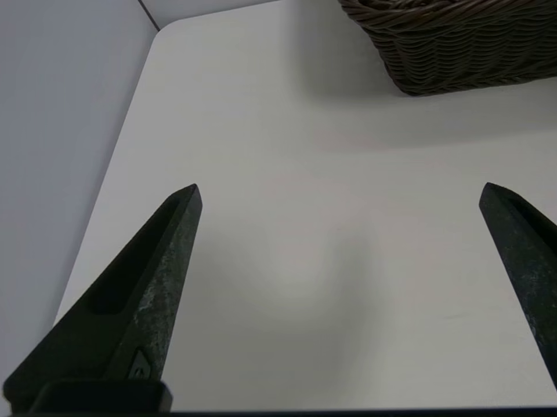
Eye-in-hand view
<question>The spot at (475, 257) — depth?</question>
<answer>8.6 inches</answer>
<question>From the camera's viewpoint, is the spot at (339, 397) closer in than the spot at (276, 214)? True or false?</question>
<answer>True</answer>
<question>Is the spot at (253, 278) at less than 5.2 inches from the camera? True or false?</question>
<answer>False</answer>
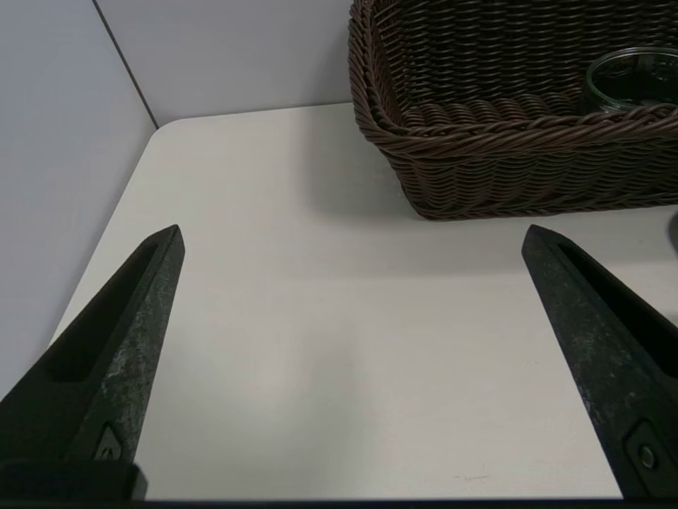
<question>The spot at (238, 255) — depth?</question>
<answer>13.3 inches</answer>
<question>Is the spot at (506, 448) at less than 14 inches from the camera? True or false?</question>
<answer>True</answer>
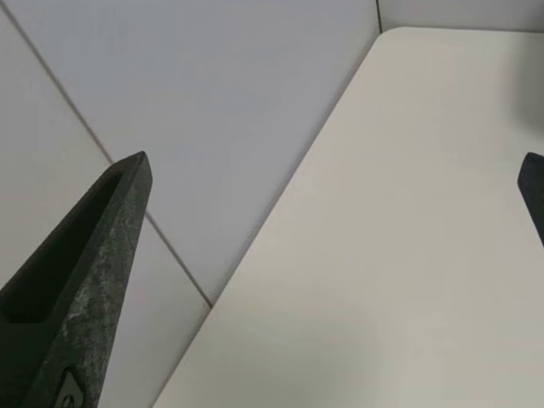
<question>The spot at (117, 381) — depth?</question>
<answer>13.5 inches</answer>
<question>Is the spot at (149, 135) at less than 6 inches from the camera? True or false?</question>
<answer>False</answer>
